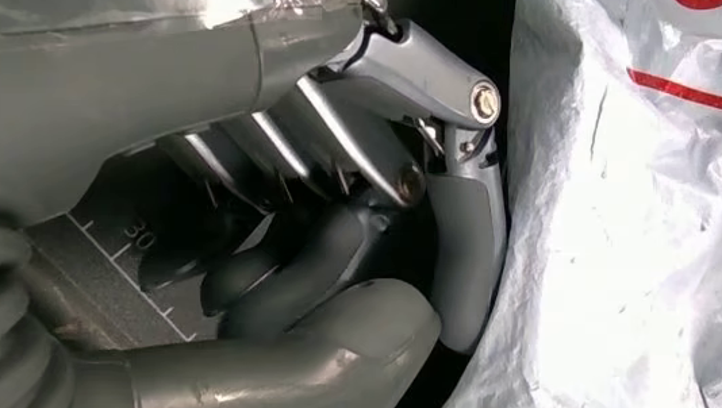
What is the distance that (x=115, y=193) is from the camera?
0.135m

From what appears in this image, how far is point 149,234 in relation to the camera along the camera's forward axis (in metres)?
0.138

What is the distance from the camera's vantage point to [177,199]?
0.138 meters

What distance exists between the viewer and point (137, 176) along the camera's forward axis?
0.449 ft

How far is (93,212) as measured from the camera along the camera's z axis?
13.2 cm
